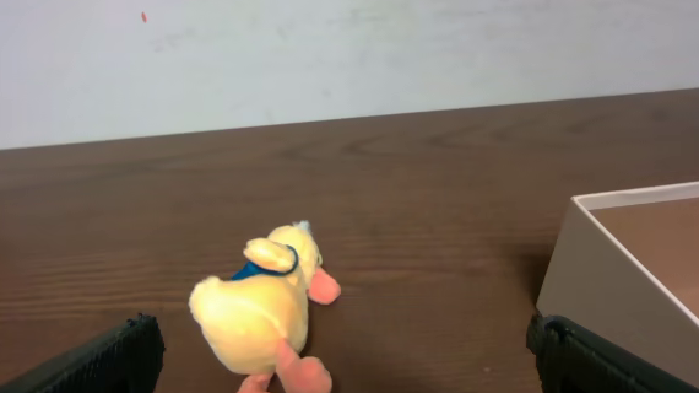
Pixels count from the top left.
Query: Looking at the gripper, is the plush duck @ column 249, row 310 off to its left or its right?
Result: Left, I think.
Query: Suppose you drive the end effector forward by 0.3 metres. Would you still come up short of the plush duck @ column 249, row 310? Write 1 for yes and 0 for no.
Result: 0
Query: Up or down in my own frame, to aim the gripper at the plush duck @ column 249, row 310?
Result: You'd move down.
